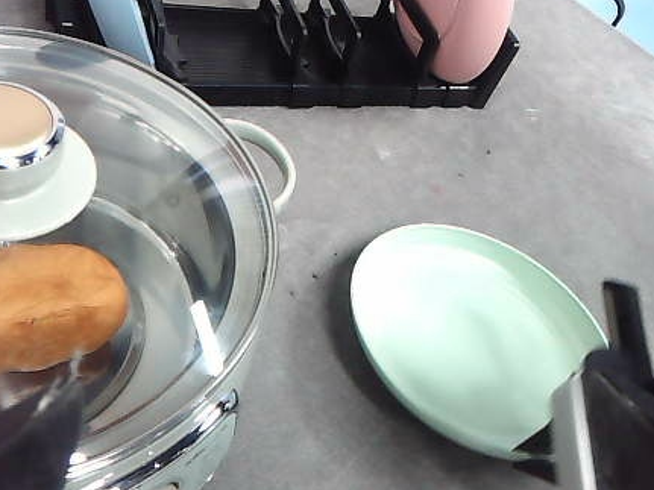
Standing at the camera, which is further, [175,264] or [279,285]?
[279,285]

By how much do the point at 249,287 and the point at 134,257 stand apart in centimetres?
13.2

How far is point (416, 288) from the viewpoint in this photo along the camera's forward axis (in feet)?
1.75

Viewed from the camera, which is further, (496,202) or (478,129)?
(478,129)

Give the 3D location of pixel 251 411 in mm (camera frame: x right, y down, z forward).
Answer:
(-47, 104, 435)

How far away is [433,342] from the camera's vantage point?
0.51 metres

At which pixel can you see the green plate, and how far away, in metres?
(477, 336), 0.522 metres

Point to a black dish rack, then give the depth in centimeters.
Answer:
(281, 55), 64.5 centimeters

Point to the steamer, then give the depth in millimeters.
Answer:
(191,480), 315 millimeters

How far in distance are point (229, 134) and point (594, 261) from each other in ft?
1.26

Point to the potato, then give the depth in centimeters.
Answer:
(22,308), 32.7 centimeters

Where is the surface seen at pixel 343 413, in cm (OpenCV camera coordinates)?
(1.1, 11.0, 45.2)

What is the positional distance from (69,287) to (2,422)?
262 mm

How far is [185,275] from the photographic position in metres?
0.42

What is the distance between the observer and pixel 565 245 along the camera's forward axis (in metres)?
0.62

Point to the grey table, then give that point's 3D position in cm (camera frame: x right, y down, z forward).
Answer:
(568, 125), at (26.2, -13.0, 74.2)

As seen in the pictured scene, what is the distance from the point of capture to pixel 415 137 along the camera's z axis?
0.65 metres

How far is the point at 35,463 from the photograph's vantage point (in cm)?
9.4

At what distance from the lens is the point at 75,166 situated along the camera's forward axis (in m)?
0.29

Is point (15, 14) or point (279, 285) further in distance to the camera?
point (15, 14)

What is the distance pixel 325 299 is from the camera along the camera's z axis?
0.50 m

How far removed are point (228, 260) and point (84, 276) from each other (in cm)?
7.0
